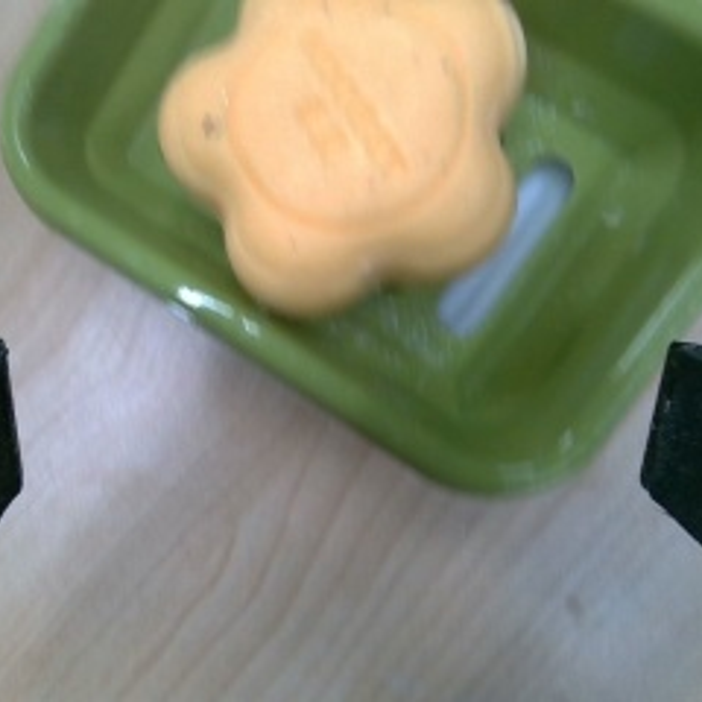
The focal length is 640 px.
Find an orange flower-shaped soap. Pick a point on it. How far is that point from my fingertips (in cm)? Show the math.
Where the fingertips would meet: at (320, 362), depth: about 11.2 cm
Orange flower-shaped soap: at (346, 138), depth: about 10.0 cm
Forward = object depth - fingertip depth = 10.0 - 11.2 = -1.2 cm
Right of the fingertips: about 0.3 cm
Down from the fingertips: about -3.5 cm
Straight-line distance = sqrt(forward^2 + right^2 + down^2) = sqrt((-1.2)^2 + 0.3^2 + (-3.5)^2) = 3.7 cm
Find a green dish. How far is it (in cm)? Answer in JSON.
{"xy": [463, 440], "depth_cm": 11.6}
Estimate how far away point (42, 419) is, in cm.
15.9
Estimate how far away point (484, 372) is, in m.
0.131
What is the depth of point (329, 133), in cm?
10.0
